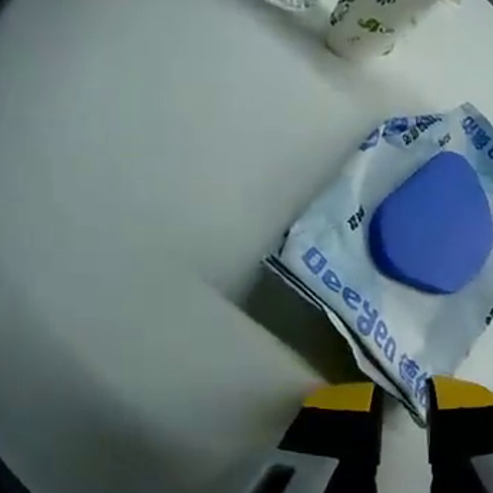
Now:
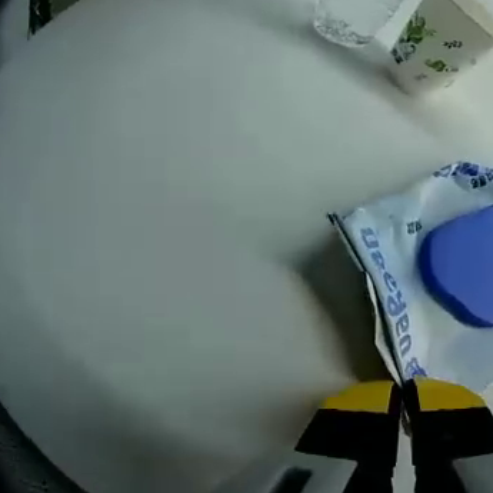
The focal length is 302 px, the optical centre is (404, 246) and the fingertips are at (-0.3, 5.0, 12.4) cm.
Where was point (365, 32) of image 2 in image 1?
out of view
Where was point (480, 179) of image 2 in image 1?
[412, 132]
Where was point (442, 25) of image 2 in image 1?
out of view
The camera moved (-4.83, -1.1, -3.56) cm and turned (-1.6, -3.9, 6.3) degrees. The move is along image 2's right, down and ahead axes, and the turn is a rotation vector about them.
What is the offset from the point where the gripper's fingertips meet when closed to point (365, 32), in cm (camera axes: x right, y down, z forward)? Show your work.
Same point in image 1: out of view, so can't triangulate
Depth ≈ 18.3 cm
Right of the camera ≈ -3.0 cm
Down from the camera ≈ -16.1 cm
From the fingertips = (right, down, depth) - fingertips = (-3.0, -16.1, 18.3) - (-0.3, 5.0, 12.4) = (-2.7, -21.1, 5.9) cm
Between the fingers? no
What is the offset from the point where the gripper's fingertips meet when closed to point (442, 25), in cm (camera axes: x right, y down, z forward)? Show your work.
Same point in image 1: out of view, so can't triangulate
Depth ≈ 15.5 cm
Right of the camera ≈ 2.4 cm
Down from the camera ≈ -14.3 cm
From the fingertips = (right, down, depth) - fingertips = (2.4, -14.3, 15.5) - (-0.3, 5.0, 12.4) = (2.7, -19.3, 3.1) cm
Between the fingers? no
